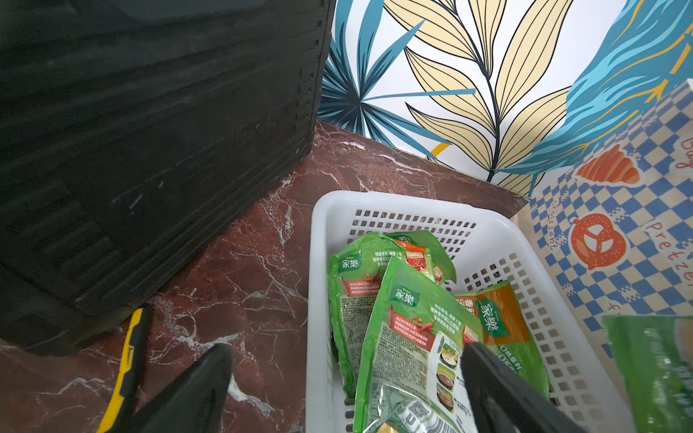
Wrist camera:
Seen in the photo, is the white perforated basket located at [489, 250] positioned left or right of the black case located at [160, 100]? -> right
Are the gripper's fingertips right or left of the green packet located at [412, 397] from this viewpoint? -> left
When the green packet located at [412, 397] is moved to the black case located at [160, 100], is the motion up or down in the image? -> up
If you start at the white perforated basket located at [489, 250] and move toward the black case located at [160, 100] in the picture, do you go down or up? -> up
Which way does the black case located at [160, 100] need to move relative to the camera to reach the white perforated basket located at [489, 250], farther or closer? -> farther
